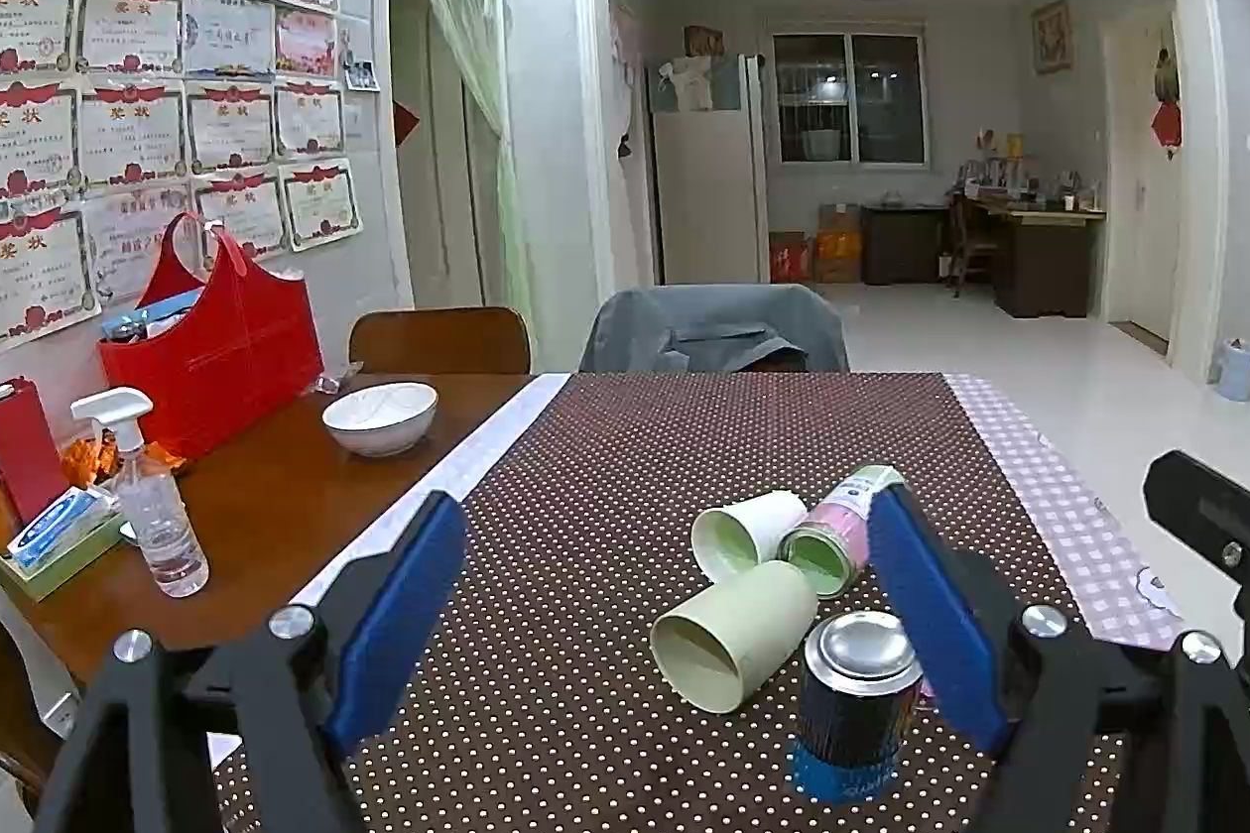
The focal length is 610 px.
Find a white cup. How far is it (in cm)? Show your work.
Pixel: (732, 537)
Edge pixels: (694, 554), (806, 507)
Apparent size = sqrt((806 - 694)**2 + (554 - 507)**2) = 121 px
Actual size ~ 10.4 cm
Distance from the camera = focal length * actual size / apparent size = 610 * 10.4 / 121 = 52.4 cm
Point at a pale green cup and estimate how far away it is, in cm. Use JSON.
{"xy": [770, 614], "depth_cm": 36.0}
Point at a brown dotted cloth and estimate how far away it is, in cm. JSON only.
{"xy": [545, 783], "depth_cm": 29.0}
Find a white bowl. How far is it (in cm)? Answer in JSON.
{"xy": [396, 425], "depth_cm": 72.6}
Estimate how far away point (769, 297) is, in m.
1.203
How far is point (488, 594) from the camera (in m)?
0.479
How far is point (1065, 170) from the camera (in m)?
3.744
